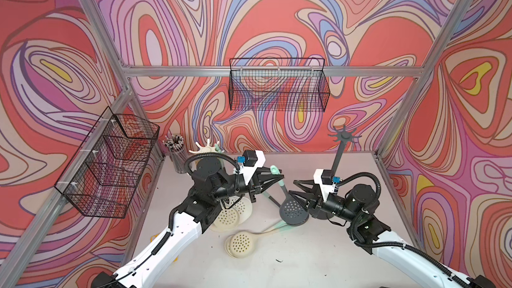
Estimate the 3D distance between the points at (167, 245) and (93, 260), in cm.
50.0
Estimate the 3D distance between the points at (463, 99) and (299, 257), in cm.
77.1
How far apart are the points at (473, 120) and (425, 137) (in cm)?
19.3
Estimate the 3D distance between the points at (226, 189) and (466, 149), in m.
0.772
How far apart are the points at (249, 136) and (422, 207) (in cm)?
83.1
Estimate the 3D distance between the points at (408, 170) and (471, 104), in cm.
36.3
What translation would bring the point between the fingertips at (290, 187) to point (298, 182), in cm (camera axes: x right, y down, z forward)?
2.2, -1.4, -0.1
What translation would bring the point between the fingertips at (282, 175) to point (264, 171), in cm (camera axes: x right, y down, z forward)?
-5.0, -1.1, -2.2
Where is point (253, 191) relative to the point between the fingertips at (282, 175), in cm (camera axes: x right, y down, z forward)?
-7.6, 3.9, -5.9
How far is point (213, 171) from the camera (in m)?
0.517
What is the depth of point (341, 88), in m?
0.997
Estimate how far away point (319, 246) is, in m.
0.905
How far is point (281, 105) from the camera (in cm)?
106.0
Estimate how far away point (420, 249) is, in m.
0.943
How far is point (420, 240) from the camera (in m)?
0.962
